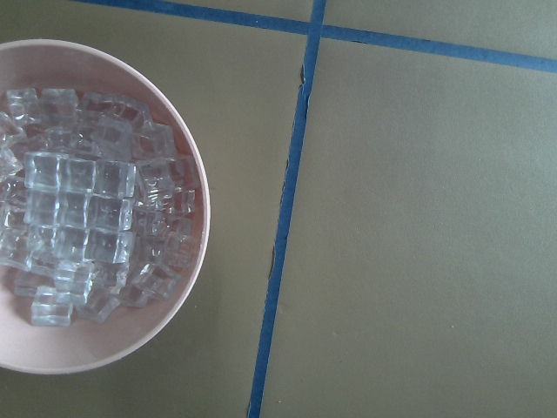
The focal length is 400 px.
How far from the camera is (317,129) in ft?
1.079

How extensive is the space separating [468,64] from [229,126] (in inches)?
7.85

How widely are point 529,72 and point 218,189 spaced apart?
0.269 m

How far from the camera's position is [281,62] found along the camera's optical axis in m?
0.326

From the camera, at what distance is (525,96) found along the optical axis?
0.324m

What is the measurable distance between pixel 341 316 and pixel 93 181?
21.9 cm

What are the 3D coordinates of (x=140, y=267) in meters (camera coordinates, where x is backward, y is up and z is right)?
(-0.290, -0.043, -0.100)

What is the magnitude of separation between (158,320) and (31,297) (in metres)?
0.113

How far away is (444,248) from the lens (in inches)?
13.07

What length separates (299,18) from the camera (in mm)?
324

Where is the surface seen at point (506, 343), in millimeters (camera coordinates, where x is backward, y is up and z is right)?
(-335, -113, 190)

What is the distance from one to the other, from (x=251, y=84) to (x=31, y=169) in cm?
17.4

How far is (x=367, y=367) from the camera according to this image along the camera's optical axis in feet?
1.111

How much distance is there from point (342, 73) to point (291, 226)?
0.431 feet

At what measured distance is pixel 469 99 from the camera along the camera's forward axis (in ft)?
1.065

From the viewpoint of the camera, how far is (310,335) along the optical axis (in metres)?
0.338

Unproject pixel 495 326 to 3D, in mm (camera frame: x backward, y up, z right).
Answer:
(-334, -99, 180)

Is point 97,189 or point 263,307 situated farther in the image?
point 263,307

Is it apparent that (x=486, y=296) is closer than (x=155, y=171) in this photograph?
No

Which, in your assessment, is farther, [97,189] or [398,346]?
[398,346]

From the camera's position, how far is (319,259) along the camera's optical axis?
335mm
